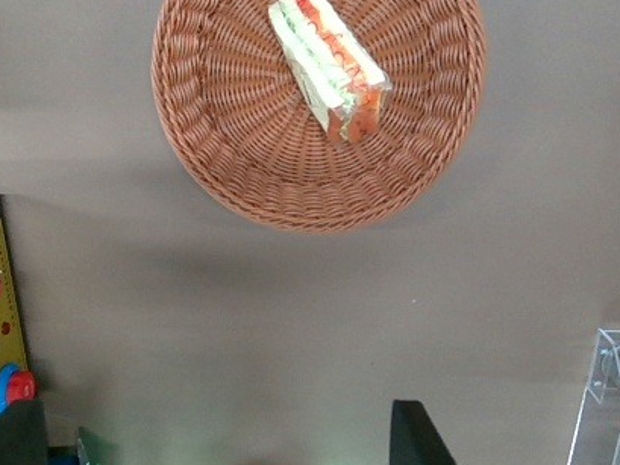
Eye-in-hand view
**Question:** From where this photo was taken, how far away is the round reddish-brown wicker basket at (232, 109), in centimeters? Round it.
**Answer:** 57 centimeters

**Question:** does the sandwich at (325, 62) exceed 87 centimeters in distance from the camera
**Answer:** no

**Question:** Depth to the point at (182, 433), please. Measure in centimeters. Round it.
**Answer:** 71 centimeters

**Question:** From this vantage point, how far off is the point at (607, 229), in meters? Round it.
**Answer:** 0.63 meters

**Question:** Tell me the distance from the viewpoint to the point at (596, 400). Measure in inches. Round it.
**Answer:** 27 inches

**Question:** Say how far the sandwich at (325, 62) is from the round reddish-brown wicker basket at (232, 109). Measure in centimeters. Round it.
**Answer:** 13 centimeters

